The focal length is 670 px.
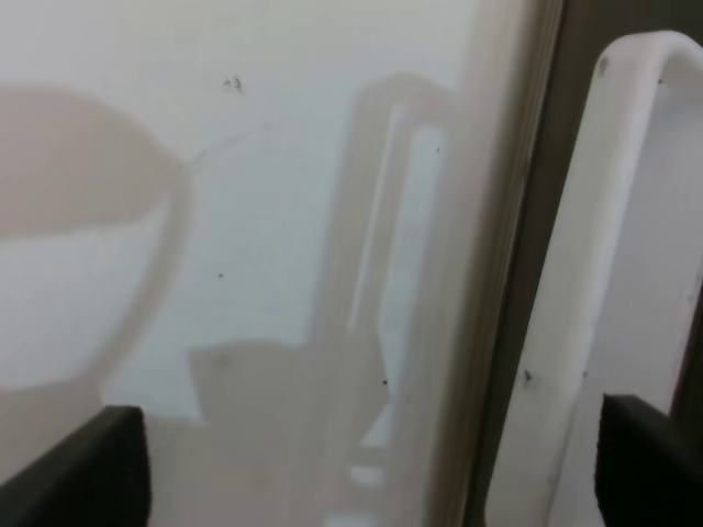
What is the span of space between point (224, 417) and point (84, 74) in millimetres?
76

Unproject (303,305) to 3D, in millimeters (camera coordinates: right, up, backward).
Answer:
(-12, -10, -156)

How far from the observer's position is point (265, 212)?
0.484 ft

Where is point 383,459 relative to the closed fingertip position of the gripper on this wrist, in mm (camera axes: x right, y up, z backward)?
(5, -21, -54)

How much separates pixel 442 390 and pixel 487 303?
0.027 m

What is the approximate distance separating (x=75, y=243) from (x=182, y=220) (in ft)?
0.069

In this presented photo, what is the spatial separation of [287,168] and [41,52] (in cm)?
5.3

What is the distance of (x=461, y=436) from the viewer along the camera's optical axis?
0.618 feet

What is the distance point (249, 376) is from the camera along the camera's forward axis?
150 millimetres

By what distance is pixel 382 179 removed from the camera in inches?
6.46

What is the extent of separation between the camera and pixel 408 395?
17.6cm

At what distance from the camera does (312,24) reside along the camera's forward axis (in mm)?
148

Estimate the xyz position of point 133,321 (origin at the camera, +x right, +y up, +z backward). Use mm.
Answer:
(-44, -11, -135)

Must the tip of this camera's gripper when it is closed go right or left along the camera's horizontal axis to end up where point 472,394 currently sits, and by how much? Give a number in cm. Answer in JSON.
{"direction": "right", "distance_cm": 3.1}

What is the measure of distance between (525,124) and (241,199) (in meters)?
0.087

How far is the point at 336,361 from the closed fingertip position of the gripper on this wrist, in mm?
44

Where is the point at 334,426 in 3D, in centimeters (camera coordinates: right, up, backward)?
(-0.5, -4.0, -16.5)

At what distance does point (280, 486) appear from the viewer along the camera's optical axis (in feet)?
0.521

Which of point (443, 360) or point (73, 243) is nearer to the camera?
point (73, 243)

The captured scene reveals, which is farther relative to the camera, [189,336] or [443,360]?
[443,360]

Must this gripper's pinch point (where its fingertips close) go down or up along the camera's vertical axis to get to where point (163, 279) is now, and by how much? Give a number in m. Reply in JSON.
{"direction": "up", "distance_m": 0.027}

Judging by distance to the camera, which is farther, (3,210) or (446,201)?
(446,201)

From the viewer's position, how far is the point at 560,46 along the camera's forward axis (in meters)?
0.184

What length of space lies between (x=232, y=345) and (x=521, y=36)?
0.368 feet

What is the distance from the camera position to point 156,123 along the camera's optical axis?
13.3 cm
